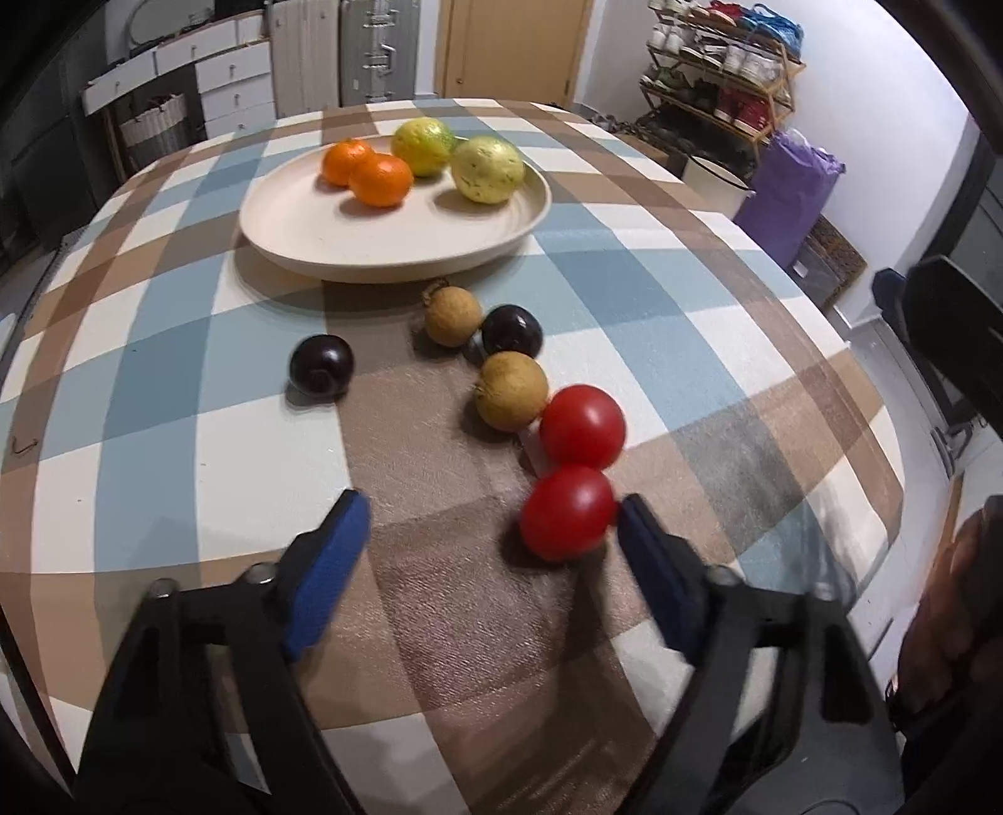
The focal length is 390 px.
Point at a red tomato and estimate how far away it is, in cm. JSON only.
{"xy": [583, 428], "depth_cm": 14.4}
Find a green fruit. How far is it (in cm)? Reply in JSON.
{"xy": [489, 171], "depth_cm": 24.4}
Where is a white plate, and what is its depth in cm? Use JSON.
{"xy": [311, 227], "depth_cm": 24.5}
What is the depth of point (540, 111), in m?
0.534
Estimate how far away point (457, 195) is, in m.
0.287
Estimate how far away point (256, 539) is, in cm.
12.8
